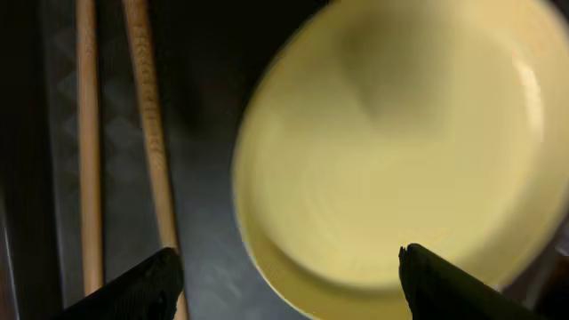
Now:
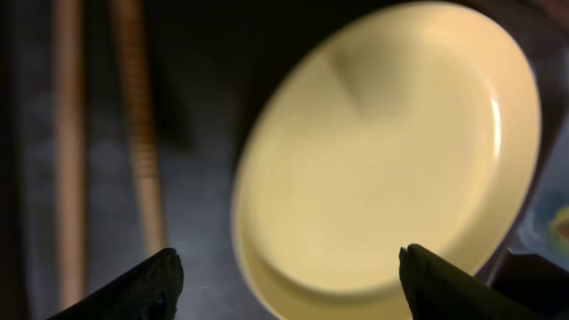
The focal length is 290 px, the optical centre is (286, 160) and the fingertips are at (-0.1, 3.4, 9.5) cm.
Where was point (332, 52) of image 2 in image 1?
[335, 38]
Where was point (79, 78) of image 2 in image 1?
[95, 62]
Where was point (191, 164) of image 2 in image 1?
[197, 143]
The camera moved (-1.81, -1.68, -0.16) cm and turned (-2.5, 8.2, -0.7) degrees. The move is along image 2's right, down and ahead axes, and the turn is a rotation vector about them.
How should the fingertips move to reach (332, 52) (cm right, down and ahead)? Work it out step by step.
Match in image 1: (335, 38)
Lens distortion: small
Corrected for the turn = (335, 38) rotated by (2.5, -8.2, 0.7) degrees = (295, 25)
Disparity in x = 295 - 332 = -37 px
Pixels from centre = 295 - 286 = 9 px
Depth = (focal length × move right - pixels from centre × move ahead) / disparity = (290 × (-1.81) - 9 × (-0.16)) / (-37) = (-524.9 - (-1.44)) / (-37) = -523.46 / (-37) = 14.1 cm
Right of the camera = (x - centre x) × depth / focal length = (332 - 286) × 14.1 / 290 = 2.2 cm
Down from the camera = (y - centre y) × depth / focal length = (52 - 160) × 14.1 / 290 = -5.3 cm
From the fingertips = (right, down, depth) - fingertips = (2.2, -5.3, 14.1) - (-0.1, 3.4, 9.5) = (2.3, -8.7, 4.6) cm
Between the fingers? no
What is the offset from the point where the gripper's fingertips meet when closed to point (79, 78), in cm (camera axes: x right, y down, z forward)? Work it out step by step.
Match in image 1: (95, 62)
Lens distortion: small
Corrected for the turn = (95, 62) rotated by (2.5, -8.2, 0.7) degrees = (26, 32)
Disparity in x = 26 - 79 = -53 px
Pixels from centre = 26 - 286 = -260 px
Depth = (focal length × move right - pixels from centre × move ahead) / disparity = (290 × (-1.81) - (-260) × (-0.16)) / (-53) = (-524.9 - 41.6) / (-53) = -566.5 / (-53) = 10.7 cm
Right of the camera ≈ -7.8 cm
Down from the camera ≈ -3.1 cm
From the fingertips = (right, down, depth) - fingertips = (-7.8, -3.1, 10.7) - (-0.1, 3.4, 9.5) = (-7.7, -6.5, 1.2) cm
Between the fingers? no
